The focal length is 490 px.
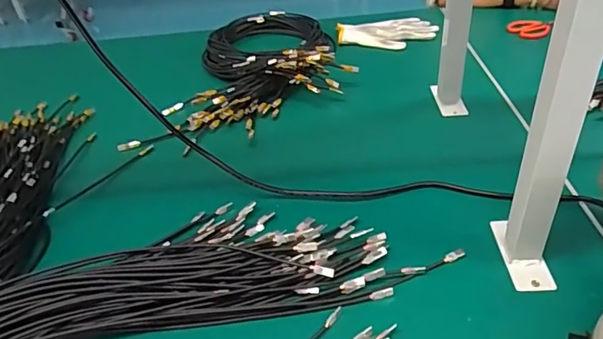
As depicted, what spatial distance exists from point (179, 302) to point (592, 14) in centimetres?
42.7

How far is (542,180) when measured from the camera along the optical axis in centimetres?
41.9

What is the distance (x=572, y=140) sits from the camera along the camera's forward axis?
392 millimetres

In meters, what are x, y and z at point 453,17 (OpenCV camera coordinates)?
(0.214, -0.212, 0.676)

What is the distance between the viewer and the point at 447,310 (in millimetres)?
445

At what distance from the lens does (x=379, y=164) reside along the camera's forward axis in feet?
2.187

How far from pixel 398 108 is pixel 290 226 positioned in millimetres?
304

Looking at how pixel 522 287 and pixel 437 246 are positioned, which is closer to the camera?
pixel 522 287

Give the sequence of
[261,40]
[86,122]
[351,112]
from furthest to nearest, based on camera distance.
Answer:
[261,40], [86,122], [351,112]

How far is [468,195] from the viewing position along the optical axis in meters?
0.568

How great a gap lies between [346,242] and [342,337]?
113 mm

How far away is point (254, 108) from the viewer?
79.8 cm

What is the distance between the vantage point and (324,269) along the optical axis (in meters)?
0.476

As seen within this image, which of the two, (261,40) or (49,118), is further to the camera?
(261,40)

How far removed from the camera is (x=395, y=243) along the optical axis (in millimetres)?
519

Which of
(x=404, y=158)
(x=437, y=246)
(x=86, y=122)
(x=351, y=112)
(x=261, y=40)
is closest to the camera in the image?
(x=437, y=246)

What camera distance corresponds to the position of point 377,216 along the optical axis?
55.7 centimetres

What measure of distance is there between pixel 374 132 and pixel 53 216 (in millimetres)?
442

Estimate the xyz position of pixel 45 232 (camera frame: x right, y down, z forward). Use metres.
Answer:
(-0.306, 0.076, 0.602)

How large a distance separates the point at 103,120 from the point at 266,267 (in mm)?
484

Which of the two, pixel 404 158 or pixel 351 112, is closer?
pixel 404 158

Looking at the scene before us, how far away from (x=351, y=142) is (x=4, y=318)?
46.0 cm

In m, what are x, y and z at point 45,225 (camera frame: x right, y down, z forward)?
(-0.308, 0.068, 0.607)
